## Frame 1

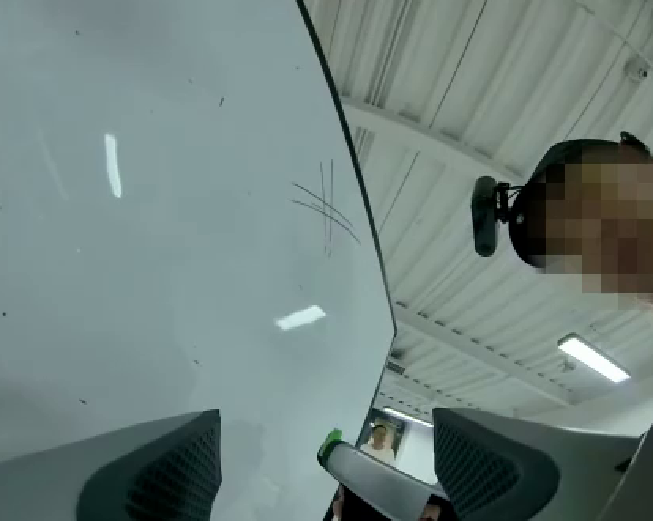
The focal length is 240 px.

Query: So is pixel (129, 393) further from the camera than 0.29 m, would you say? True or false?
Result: false
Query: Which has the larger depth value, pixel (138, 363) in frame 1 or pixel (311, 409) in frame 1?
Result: pixel (311, 409) in frame 1
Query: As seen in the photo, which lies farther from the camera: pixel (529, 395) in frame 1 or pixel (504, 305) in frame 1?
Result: pixel (529, 395) in frame 1
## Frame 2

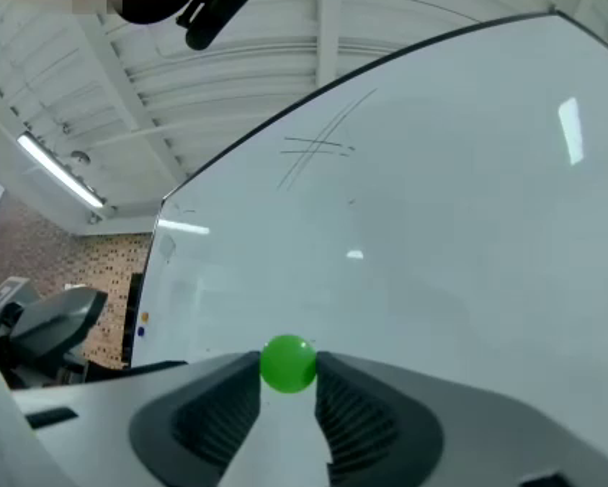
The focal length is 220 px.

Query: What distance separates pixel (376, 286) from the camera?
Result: roughly 0.23 m
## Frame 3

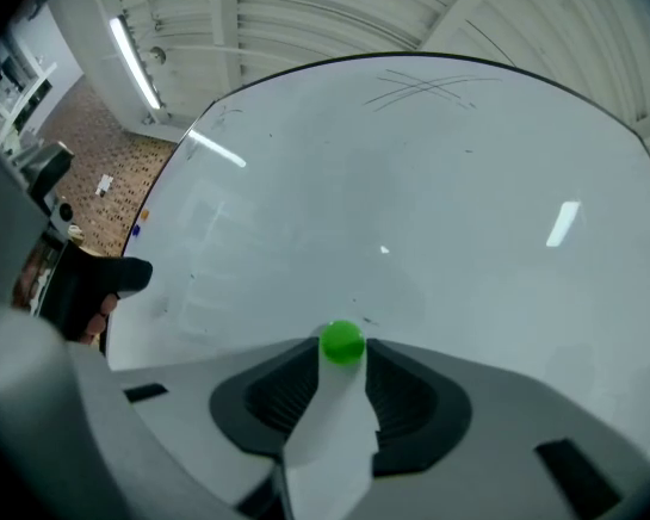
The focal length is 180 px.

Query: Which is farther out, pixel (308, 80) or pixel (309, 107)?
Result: pixel (308, 80)
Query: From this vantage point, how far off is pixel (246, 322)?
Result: roughly 0.15 m
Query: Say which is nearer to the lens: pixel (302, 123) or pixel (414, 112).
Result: pixel (414, 112)
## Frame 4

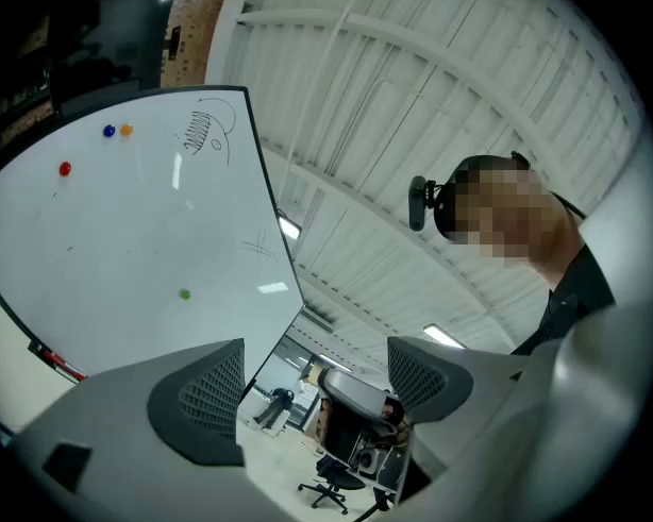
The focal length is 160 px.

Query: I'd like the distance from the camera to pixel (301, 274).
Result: roughly 3.06 m
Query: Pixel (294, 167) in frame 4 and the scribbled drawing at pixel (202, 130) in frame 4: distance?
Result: roughly 1.44 m
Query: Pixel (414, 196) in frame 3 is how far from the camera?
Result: roughly 0.13 m
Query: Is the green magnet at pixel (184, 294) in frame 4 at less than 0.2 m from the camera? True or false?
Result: false
